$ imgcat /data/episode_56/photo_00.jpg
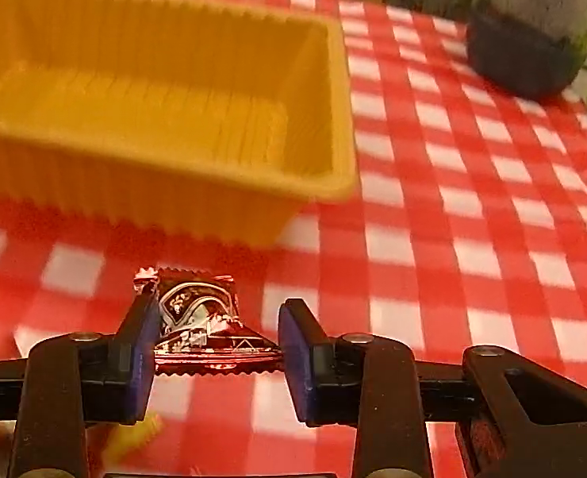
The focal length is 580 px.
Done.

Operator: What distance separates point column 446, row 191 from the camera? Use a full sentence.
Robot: From the look of it, point column 446, row 191 is 0.387 metres from the camera.
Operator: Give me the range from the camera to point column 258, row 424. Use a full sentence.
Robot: Point column 258, row 424 lies at roughly 0.241 metres from the camera.
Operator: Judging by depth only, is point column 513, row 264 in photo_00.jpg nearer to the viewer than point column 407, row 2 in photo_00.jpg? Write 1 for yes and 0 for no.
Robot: 1
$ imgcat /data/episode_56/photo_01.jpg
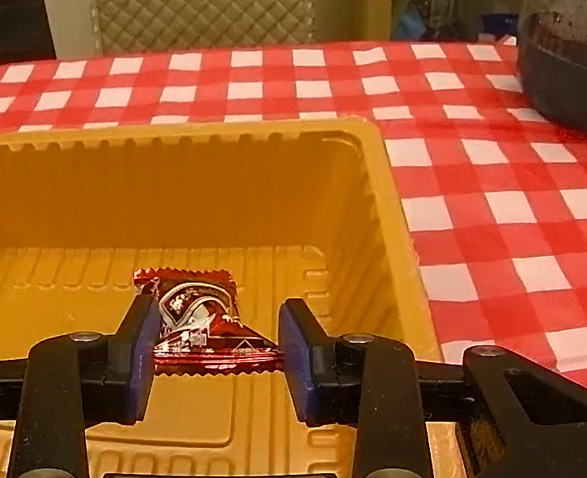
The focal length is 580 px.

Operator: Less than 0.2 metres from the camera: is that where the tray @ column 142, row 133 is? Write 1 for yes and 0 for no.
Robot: 0
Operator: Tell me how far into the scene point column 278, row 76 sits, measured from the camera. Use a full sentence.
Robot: From the look of it, point column 278, row 76 is 0.479 metres from the camera.
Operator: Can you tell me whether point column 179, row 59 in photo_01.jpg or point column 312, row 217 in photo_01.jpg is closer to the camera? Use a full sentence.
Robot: Measured from the camera, the closer of point column 179, row 59 in photo_01.jpg and point column 312, row 217 in photo_01.jpg is point column 312, row 217 in photo_01.jpg.
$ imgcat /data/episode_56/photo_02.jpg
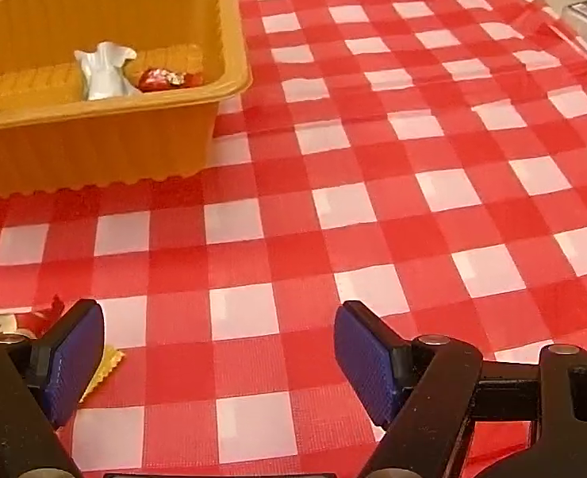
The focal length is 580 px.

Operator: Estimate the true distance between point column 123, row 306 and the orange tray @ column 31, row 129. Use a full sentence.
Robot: A straight line from point column 123, row 306 to the orange tray @ column 31, row 129 would be 0.095 metres long.
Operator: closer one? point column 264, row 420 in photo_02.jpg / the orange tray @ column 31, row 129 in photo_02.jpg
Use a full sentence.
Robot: Depth-wise, of point column 264, row 420 in photo_02.jpg and the orange tray @ column 31, row 129 in photo_02.jpg, the nearer is point column 264, row 420 in photo_02.jpg.
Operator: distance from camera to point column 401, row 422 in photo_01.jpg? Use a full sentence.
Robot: In camera coordinates, point column 401, row 422 in photo_01.jpg has a depth of 0.074 metres.
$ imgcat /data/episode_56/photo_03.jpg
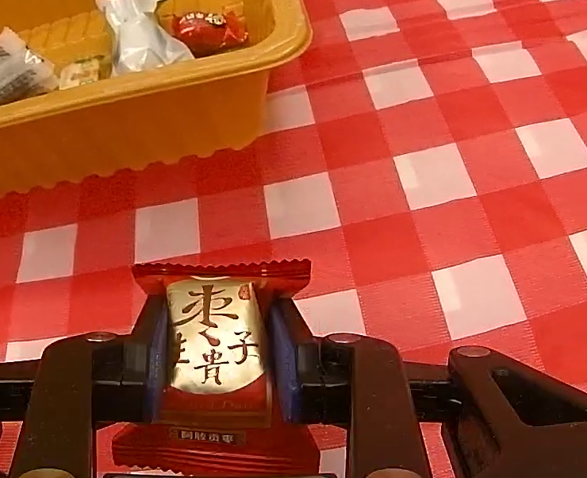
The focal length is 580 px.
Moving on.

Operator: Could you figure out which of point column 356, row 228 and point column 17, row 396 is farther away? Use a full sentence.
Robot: Of point column 356, row 228 and point column 17, row 396, the more remote from the camera is point column 356, row 228.
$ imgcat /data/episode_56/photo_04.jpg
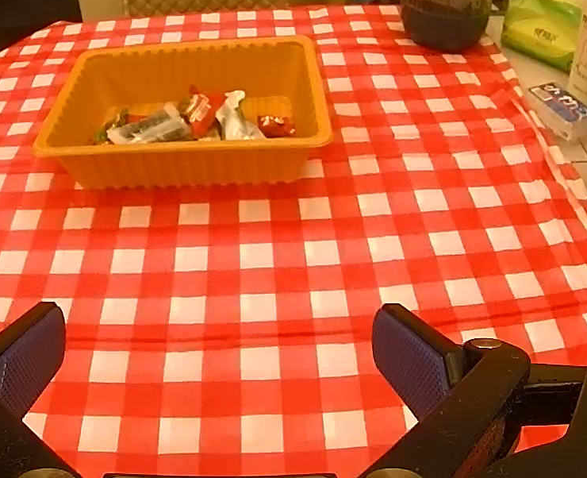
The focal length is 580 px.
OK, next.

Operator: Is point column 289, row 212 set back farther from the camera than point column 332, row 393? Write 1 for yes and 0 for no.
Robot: 1
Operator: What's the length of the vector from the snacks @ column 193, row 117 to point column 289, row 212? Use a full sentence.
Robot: The real-world distance between the snacks @ column 193, row 117 and point column 289, row 212 is approximately 0.151 metres.
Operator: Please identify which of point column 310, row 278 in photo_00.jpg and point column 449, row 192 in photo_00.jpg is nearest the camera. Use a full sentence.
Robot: In the depth comparison of point column 310, row 278 in photo_00.jpg and point column 449, row 192 in photo_00.jpg, the closer one is point column 310, row 278 in photo_00.jpg.
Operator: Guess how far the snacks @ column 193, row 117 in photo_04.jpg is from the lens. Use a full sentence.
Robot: The distance from the camera to the snacks @ column 193, row 117 in photo_04.jpg is 0.591 metres.
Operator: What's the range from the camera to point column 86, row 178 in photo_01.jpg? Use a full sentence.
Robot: The z-distance from the camera to point column 86, row 178 in photo_01.jpg is 0.303 metres.
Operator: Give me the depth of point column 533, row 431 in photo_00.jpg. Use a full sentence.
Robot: Point column 533, row 431 in photo_00.jpg is at a depth of 0.069 metres.
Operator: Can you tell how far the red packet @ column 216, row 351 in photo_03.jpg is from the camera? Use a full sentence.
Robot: From the look of it, the red packet @ column 216, row 351 in photo_03.jpg is 0.119 metres from the camera.
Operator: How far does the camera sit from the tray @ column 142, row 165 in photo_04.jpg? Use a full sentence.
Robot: The range from the camera to the tray @ column 142, row 165 in photo_04.jpg is 0.525 metres.
